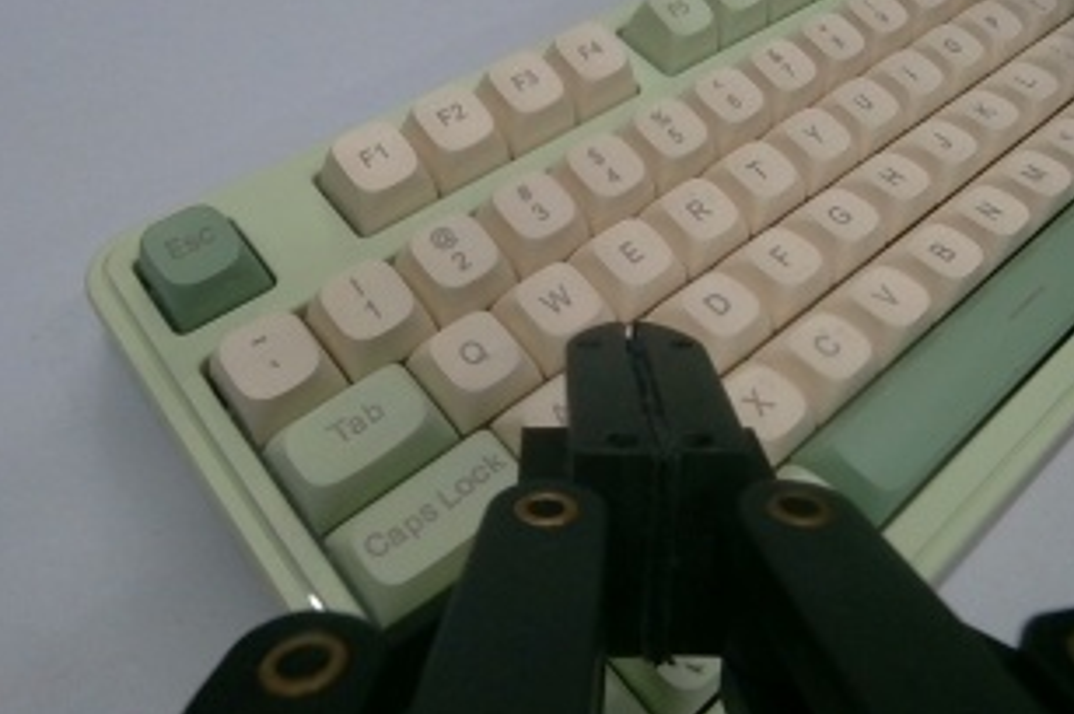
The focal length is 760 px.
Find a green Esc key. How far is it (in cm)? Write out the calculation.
Location: (201, 267)
Opposite edges: (171, 217), (226, 310)
Size in pixels = √((226 − 171)² + (310 − 217)²) = 108 px
Physical size ≈ 1.9 cm
Depth = focal length × physical size ÷ size in pixels = 760 × 1.9 ÷ 108 = 13.4 cm
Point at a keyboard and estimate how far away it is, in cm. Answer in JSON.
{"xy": [897, 159], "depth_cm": 16.9}
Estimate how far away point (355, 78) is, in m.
0.221
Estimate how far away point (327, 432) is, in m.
0.122
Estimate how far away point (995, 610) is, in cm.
14.3
